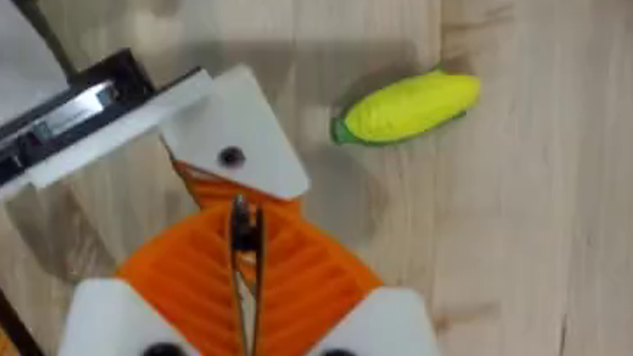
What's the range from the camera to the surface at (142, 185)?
Looking through the camera, the surface at (142, 185) is about 408 millimetres away.
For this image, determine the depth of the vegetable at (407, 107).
In this image, the depth of the vegetable at (407, 107) is roughly 391 millimetres.
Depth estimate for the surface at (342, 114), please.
The scene depth at the surface at (342, 114) is 402 millimetres.
